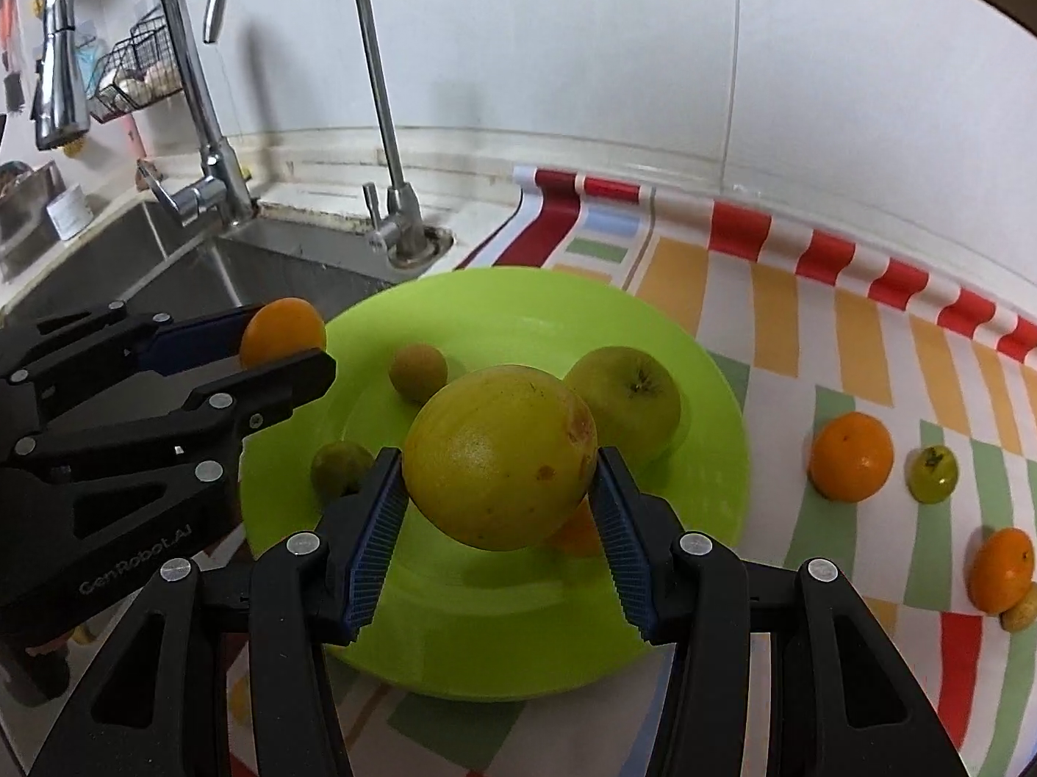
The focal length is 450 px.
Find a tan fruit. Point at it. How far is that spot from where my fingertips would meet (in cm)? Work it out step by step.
Where the fingertips would meet: pixel (501, 459), depth ~ 12.9 cm
Tan fruit: pixel (420, 368), depth ~ 20.1 cm
Ahead = object depth - fingertip depth = 20.1 - 12.9 = 7.2 cm
Right of the fingertips ~ -3.6 cm
Down from the fingertips ~ -2.1 cm
Straight-line distance = sqrt(ahead**2 + right**2 + down**2) = sqrt(7.2**2 + (-3.6)**2 + (-2.1)**2) = 8.3 cm
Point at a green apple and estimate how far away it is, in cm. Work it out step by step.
Location: (628, 391)
Opposite edges: (601, 348), (659, 453)
Span in the image = sqrt((659 - 601)**2 + (453 - 348)**2) = 120 px
Physical span ~ 4.5 cm
Depth = focal length * physical span / span in the image = 450 * 4.5 / 120 = 16.9 cm
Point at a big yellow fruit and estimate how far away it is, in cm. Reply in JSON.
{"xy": [501, 451], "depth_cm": 9.3}
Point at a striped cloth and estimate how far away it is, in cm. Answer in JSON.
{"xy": [816, 324], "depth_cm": 23.7}
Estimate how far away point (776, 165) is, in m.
0.258
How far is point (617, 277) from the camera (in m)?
0.287
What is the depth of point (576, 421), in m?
0.103
